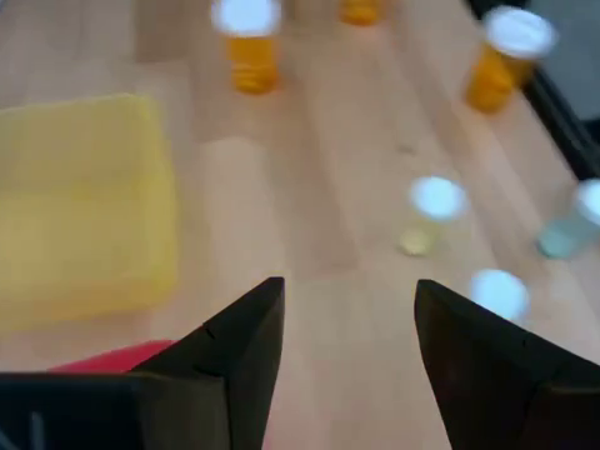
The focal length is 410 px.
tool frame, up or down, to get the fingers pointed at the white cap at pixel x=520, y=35 Up
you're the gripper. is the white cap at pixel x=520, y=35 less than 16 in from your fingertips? Yes
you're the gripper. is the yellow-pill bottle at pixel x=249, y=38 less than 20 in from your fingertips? Yes
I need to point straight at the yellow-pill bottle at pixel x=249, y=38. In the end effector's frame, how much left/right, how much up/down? Left by 2.3 in and up by 3.4 in
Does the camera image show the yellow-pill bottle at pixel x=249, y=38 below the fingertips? No
